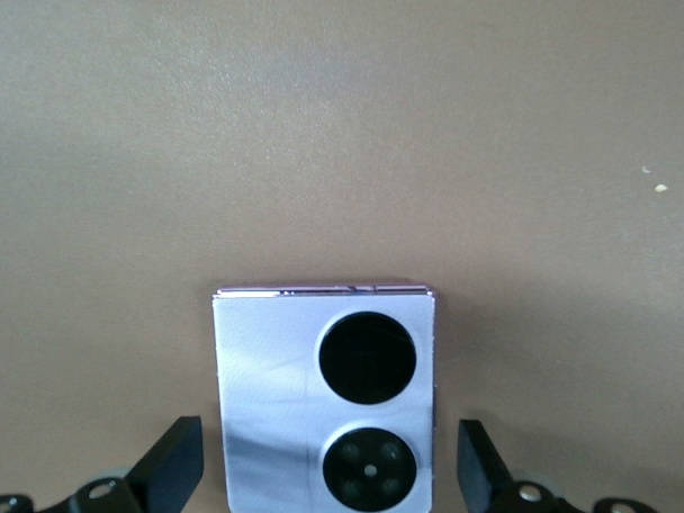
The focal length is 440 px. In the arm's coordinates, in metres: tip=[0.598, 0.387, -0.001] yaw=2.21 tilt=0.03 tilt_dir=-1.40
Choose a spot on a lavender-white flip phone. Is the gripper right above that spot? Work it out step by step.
Lavender-white flip phone: pixel (324, 402)
Spot straight below the gripper: (334, 430)
Offset right in the picture ≈ -0.002 m
Offset up in the picture ≈ 0.015 m
Picture right, in the arm's axes = (cos(yaw), sin(yaw)) = (cos(2.21), sin(2.21)) = (-0.597, 0.803)
Picture up, in the arm's axes = (-sin(yaw), cos(yaw)) = (-0.803, -0.597)
Move = offset right * picture right + offset up * picture up = -0.002 * (-0.597, 0.803) + 0.015 * (-0.803, -0.597) = (-0.011, -0.011) m
Target = tip + move = (0.598, 0.387) + (-0.011, -0.011) = (0.587, 0.376) m
Distance to move = sqrt((-0.011)^2 + (-0.011)^2) = 0.016 m
Lined up (within 0.02 m)? 0.016 < 0.02, so yes
